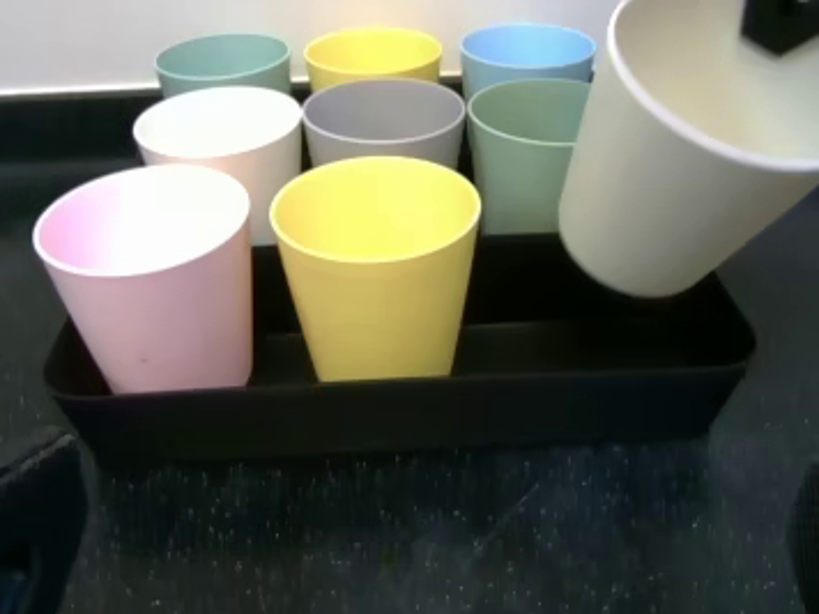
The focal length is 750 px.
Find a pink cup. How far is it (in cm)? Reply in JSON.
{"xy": [141, 238], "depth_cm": 28.9}
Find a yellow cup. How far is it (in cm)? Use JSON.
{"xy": [376, 215], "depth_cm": 30.0}
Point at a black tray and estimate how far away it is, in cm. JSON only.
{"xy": [610, 385], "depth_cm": 26.6}
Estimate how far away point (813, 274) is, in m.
0.388
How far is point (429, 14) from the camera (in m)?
0.471
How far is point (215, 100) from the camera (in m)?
0.358
